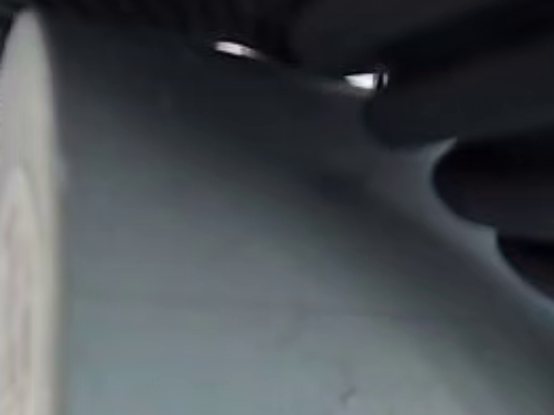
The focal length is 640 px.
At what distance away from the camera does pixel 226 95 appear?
0.236 feet

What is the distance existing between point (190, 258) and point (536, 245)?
0.036m

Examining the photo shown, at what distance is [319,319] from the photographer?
0.064m

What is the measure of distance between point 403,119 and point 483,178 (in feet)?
0.033

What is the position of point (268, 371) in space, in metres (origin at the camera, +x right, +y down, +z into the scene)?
(-0.001, 0.016, 0.061)

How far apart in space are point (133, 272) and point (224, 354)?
11 mm

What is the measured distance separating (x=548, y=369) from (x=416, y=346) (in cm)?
1.9

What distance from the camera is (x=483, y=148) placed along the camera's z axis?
0.208 ft

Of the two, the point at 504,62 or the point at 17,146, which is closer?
the point at 504,62

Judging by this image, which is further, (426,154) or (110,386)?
(426,154)

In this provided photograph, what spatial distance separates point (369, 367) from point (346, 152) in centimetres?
2.5

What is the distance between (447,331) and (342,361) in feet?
0.044

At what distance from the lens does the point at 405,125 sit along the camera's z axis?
6.2 centimetres

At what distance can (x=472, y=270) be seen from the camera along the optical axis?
72 mm

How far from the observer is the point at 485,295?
7.2 centimetres

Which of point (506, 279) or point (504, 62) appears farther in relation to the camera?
point (506, 279)

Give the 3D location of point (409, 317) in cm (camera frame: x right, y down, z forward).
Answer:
(1.5, 1.2, 6.7)

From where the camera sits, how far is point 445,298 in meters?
0.070

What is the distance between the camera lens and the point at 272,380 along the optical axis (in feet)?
0.201

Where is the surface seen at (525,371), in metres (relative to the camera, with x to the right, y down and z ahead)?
(0.029, 0.019, 0.071)

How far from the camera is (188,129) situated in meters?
0.068
